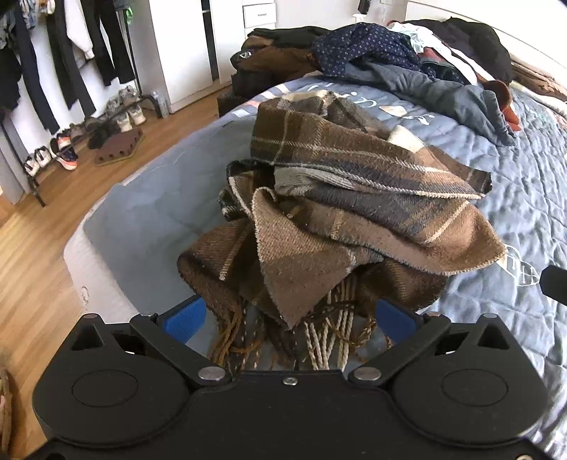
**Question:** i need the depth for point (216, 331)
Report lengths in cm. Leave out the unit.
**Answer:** 21

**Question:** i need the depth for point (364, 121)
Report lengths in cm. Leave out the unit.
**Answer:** 27

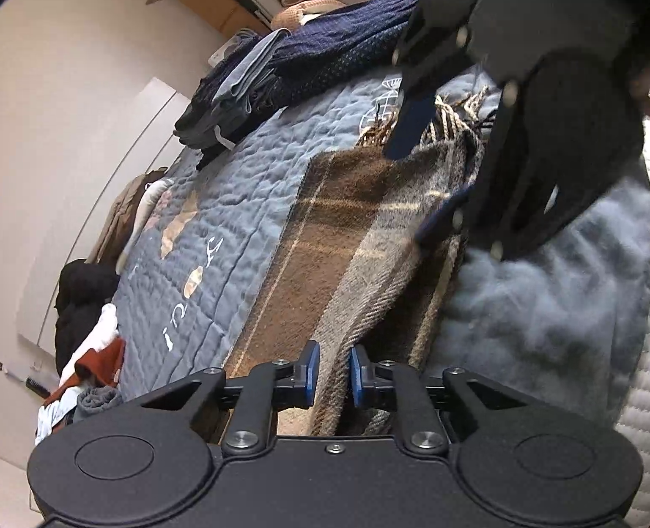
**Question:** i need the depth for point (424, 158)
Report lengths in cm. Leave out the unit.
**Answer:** 22

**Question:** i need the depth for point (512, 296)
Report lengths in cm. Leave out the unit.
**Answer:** 15

